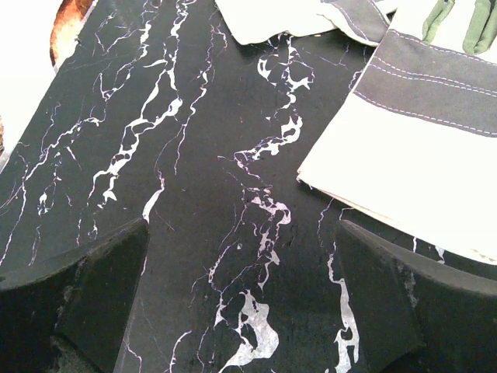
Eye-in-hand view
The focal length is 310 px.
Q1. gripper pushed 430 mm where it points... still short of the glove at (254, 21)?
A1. no

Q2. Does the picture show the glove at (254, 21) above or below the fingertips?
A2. above

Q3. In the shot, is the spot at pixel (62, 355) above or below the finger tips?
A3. below

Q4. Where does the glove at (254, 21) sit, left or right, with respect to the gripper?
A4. right

